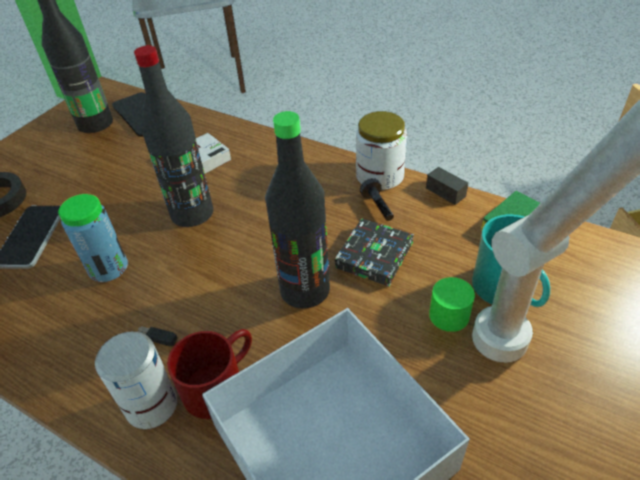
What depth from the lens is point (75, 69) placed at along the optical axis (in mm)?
1070

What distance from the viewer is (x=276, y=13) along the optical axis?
3.375 meters

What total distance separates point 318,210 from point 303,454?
11.57 inches

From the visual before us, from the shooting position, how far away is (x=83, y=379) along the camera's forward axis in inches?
29.63

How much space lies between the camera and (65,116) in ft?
3.999

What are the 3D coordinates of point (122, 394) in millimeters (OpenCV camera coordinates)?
(-224, 175, 633)

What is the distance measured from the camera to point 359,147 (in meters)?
0.949

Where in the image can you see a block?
(447, 185)

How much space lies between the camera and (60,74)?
1.074 m

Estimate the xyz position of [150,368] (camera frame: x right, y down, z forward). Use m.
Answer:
(-0.191, 0.145, 0.631)

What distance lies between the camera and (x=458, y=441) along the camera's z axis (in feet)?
1.989

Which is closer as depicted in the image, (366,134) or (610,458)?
(610,458)

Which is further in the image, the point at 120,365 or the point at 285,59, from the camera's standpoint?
the point at 285,59

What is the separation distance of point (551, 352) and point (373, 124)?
1.478 ft

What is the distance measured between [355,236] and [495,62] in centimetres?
229.9

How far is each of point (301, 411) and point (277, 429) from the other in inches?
1.46

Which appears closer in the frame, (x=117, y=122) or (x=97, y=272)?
(x=97, y=272)

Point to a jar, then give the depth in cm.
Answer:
[381,148], 92.3 cm

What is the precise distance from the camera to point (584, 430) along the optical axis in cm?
66.8
